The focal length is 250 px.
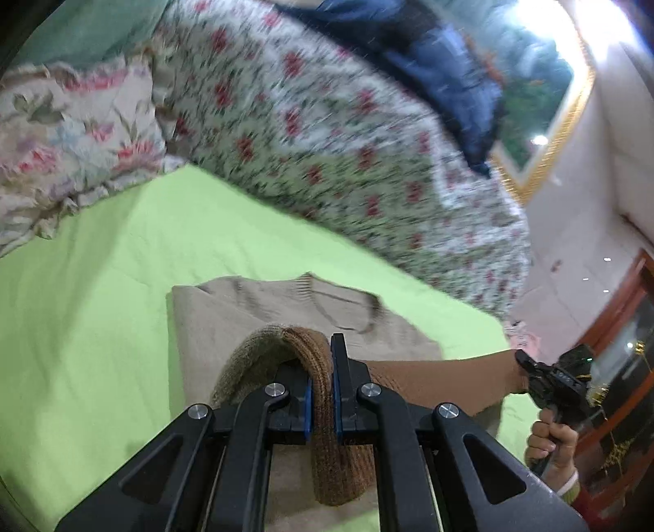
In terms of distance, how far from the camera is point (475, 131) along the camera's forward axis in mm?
466

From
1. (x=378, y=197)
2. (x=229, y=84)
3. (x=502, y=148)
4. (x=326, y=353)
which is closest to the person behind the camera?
(x=326, y=353)

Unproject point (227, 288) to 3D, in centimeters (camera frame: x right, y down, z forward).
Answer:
(-11.1, 1.5, 28.3)

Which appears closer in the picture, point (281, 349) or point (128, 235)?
point (281, 349)

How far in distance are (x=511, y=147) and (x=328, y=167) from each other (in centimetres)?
78.7

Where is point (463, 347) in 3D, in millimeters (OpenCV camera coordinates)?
(364, 185, 562)

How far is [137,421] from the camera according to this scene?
14.3cm

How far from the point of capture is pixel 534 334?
58.20 inches

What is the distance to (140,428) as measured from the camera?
14.0cm

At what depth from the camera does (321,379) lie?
9.0cm

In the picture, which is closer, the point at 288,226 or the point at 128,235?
the point at 128,235

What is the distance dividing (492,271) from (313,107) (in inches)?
30.88

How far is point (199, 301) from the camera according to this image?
0.258m

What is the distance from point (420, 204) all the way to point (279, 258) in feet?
1.091

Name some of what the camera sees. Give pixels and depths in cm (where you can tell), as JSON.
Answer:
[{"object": "dark blue garment", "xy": [445, 70]}, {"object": "floral pillow", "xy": [69, 134]}, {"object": "floral quilt", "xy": [327, 143], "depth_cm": 39.9}, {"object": "lime-green sheet", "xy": [101, 286]}, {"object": "beige knit sweater", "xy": [253, 319], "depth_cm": 27.9}]

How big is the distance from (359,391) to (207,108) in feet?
1.564

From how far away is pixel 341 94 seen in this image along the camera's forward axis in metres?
0.357

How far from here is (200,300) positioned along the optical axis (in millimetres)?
260
